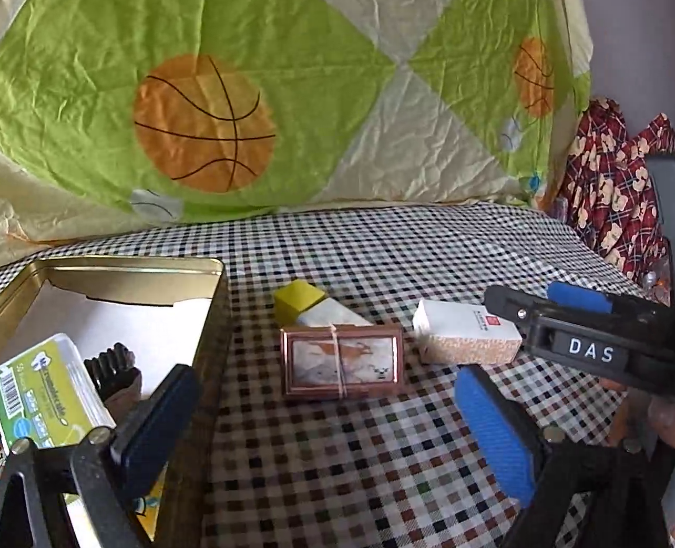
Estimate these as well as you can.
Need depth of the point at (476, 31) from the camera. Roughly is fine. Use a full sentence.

From where the picture was taken, the point at (476, 31) is about 0.34 meters away.

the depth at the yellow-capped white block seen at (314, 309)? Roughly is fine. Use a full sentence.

From the lens, the yellow-capped white block seen at (314, 309) is about 0.23 meters away.

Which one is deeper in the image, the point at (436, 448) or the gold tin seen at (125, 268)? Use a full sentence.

Of the gold tin seen at (125, 268) and the point at (436, 448), the one farther from the camera is the gold tin seen at (125, 268).

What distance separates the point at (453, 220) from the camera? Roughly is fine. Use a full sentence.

The camera sees the point at (453, 220) at a depth of 0.44 meters.

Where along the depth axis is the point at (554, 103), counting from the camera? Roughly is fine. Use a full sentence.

The estimated depth of the point at (554, 103) from the camera is 0.47 meters.

